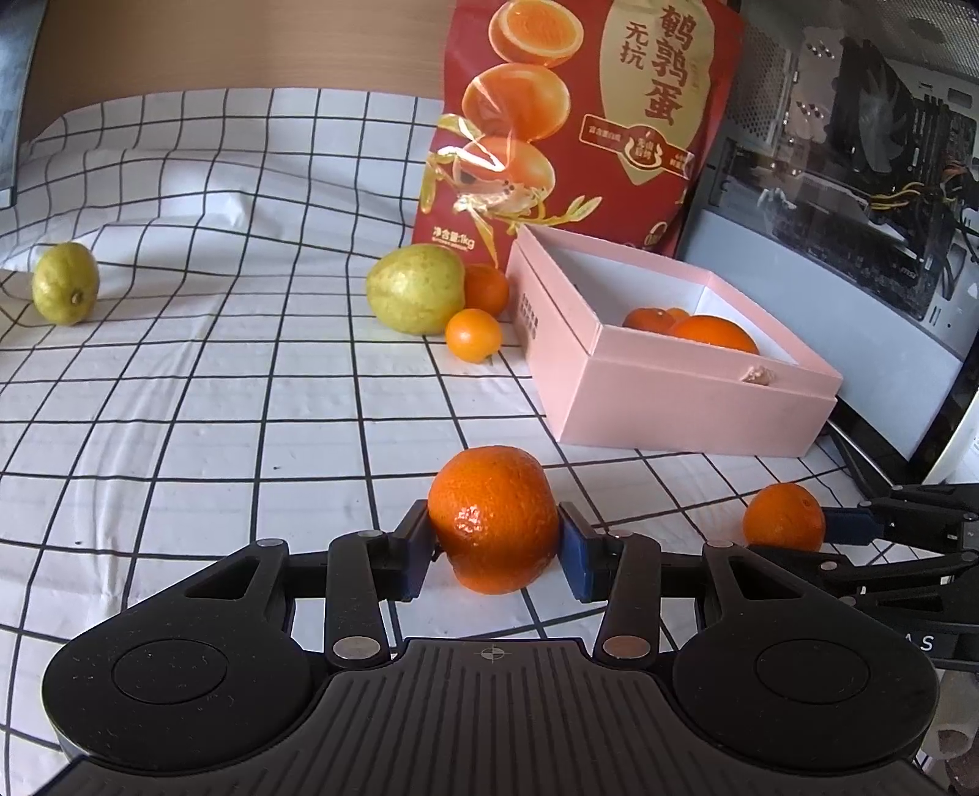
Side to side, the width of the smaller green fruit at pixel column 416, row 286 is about 0.062 m.
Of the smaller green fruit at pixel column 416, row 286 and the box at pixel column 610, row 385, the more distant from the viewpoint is the smaller green fruit.
